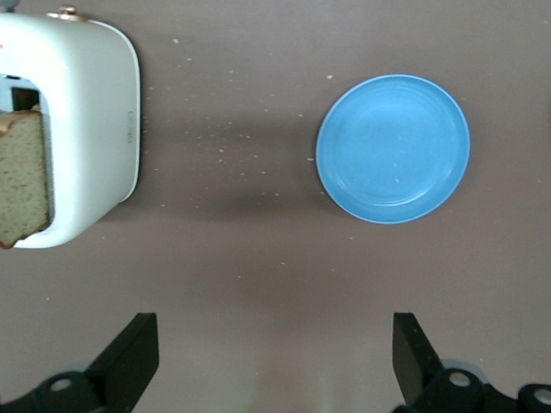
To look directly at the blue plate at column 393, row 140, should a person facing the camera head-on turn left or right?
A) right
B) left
B

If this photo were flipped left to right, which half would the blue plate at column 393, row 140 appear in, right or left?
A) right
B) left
B

